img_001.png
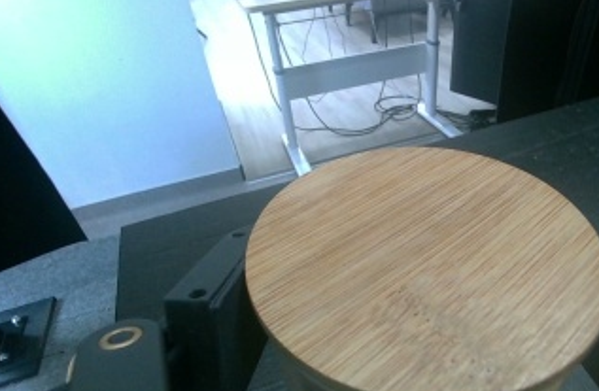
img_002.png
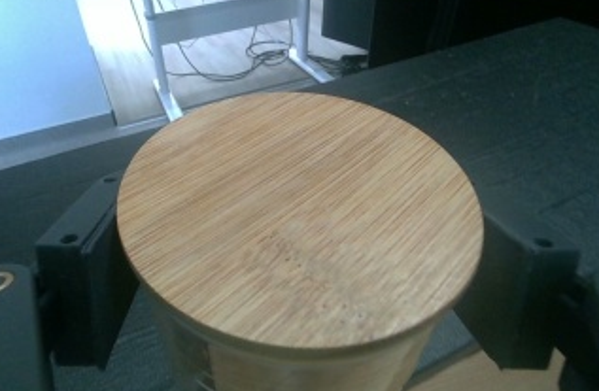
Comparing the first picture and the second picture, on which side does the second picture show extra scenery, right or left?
Right

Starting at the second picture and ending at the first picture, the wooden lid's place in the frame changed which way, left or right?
Right

